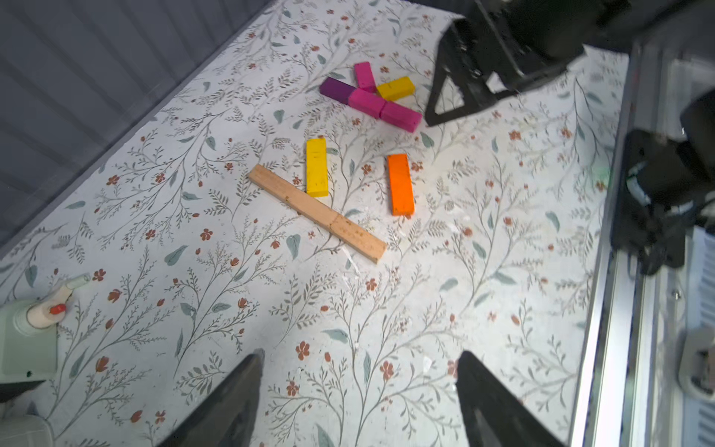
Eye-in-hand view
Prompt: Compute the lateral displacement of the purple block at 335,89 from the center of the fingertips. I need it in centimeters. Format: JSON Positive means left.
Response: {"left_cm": 3.6}

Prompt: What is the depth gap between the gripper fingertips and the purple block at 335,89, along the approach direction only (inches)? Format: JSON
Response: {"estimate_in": 16.1}

